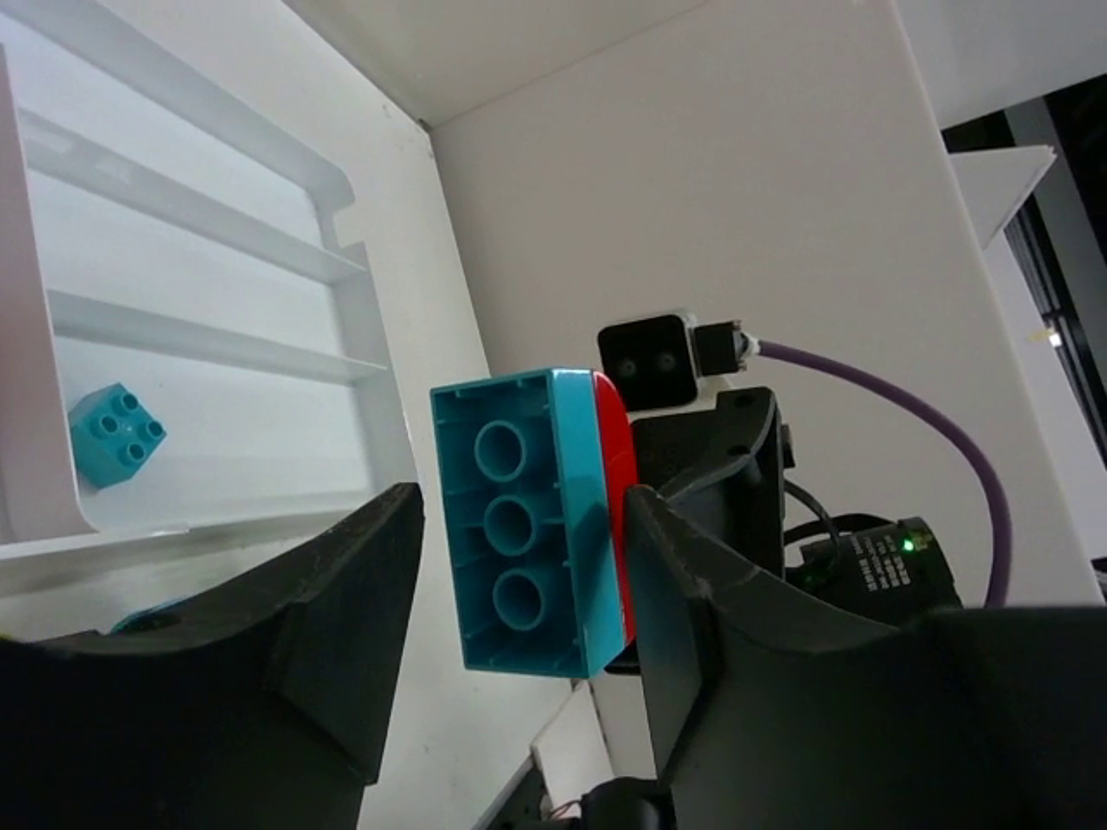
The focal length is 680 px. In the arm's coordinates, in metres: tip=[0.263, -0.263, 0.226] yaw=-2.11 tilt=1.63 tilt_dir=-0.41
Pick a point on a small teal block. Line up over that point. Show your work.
Small teal block: at (521, 459)
Spot straight below the gripper: (530, 498)
Error right in the image ≈ -0.012 m
Error up in the image ≈ 0.000 m
Image right, in the arm's axes = (cos(yaw), sin(yaw)) = (cos(-2.11), sin(-2.11)) = (-0.513, -0.858)
Image up, in the arm's axes = (-sin(yaw), cos(yaw)) = (0.858, -0.513)
Move = error right × image right + error up × image up = -0.012 × (-0.513, -0.858) + 0.000 × (0.858, -0.513) = (0.006, 0.010) m
New position = tip + move = (0.263, -0.263) + (0.006, 0.010) = (0.269, -0.253) m
Distance to move = √(0.006² + 0.010²) = 0.012 m
Already lined up (within 0.02 m)? 0.012 < 0.02, so yes
